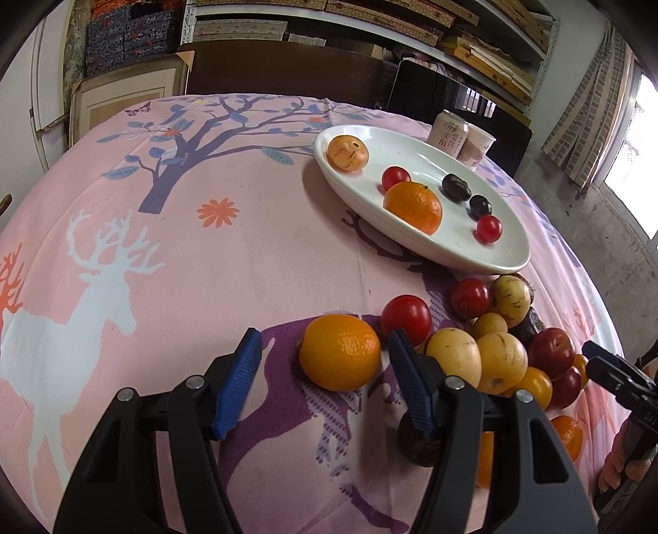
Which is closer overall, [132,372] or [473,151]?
[132,372]

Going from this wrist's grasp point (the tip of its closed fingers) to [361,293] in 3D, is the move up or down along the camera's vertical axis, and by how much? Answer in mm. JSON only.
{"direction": "up", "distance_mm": 20}

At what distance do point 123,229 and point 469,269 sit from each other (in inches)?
10.23

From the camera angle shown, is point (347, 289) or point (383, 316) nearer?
point (383, 316)

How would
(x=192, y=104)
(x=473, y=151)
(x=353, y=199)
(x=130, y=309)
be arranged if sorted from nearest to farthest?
(x=130, y=309) → (x=353, y=199) → (x=192, y=104) → (x=473, y=151)

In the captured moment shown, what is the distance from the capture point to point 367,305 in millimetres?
155

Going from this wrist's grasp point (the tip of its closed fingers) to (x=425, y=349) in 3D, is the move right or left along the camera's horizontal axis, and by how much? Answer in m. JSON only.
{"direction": "right", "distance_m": 0.050}

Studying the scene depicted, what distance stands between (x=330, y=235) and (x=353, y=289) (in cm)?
4.8

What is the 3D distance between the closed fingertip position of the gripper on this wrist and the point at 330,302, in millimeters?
26

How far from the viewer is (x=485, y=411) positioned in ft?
0.20

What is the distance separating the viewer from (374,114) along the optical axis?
47.6 cm

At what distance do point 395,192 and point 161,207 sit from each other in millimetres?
184

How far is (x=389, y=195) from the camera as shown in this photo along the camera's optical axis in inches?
7.03

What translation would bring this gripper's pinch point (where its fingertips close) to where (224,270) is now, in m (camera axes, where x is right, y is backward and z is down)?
(-0.062, -0.017, -0.035)

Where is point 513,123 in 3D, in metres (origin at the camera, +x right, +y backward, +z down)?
(1.070, -0.947, -0.833)

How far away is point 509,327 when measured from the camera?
15.2 cm

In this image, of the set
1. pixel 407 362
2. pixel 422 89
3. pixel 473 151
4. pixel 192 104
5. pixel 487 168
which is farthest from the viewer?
pixel 422 89

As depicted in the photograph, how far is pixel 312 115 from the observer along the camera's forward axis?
1.238ft

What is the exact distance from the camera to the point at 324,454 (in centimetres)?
9.5

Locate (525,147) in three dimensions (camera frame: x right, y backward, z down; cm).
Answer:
(123.2, -104.4, -75.6)

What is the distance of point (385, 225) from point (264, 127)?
0.823 feet

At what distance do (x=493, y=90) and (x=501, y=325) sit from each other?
5.022 feet

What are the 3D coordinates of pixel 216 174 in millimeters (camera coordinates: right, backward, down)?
(-101, -208, -89)

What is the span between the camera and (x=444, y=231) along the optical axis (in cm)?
22.1

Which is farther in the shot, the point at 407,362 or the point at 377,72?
the point at 377,72

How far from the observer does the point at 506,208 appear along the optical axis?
26.1 centimetres

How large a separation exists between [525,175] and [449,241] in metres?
1.63
